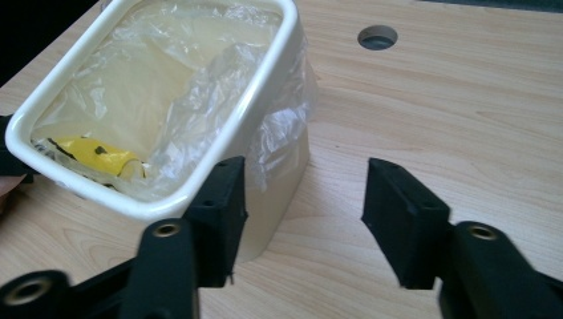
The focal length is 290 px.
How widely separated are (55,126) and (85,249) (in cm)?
16.4

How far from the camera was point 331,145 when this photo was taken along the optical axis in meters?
0.306

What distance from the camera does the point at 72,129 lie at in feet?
0.646

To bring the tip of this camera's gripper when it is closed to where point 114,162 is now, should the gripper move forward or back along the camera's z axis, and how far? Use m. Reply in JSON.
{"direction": "forward", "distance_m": 0.076}

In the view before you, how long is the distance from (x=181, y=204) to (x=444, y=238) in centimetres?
10.1

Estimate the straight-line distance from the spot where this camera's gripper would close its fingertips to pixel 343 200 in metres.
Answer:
0.171

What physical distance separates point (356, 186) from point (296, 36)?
15.7 cm

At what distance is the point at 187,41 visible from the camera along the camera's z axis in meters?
0.240

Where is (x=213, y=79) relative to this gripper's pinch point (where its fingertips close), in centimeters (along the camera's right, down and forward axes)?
(-5.8, -6.5, 9.8)

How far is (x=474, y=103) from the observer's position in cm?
30.0

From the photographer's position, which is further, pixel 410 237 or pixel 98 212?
pixel 98 212

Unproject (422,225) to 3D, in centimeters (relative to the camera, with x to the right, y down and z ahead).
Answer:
(3.4, 1.6, 6.9)

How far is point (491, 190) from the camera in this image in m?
0.252

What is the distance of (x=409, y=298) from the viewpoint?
8.79 inches

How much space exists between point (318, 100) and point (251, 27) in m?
0.147

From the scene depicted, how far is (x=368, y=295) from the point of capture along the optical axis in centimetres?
22.9

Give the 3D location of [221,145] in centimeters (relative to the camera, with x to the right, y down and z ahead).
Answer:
(-2.8, -0.6, 13.7)

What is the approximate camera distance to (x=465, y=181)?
26.0 cm

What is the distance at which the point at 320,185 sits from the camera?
0.285 metres

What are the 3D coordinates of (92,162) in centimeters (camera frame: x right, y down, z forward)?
(-12.0, 0.2, 18.3)

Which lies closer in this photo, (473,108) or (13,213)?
(473,108)

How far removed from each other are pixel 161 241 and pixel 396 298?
220 mm

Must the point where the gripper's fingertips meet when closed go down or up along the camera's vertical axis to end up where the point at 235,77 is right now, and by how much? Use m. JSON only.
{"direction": "up", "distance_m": 0.064}

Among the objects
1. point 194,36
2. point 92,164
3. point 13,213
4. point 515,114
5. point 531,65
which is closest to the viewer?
point 92,164

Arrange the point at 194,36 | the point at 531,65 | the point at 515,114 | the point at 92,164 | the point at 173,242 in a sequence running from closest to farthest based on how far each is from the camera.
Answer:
the point at 173,242 < the point at 92,164 < the point at 194,36 < the point at 515,114 < the point at 531,65

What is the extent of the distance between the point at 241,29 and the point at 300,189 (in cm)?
15.3

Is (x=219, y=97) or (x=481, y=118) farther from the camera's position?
(x=481, y=118)
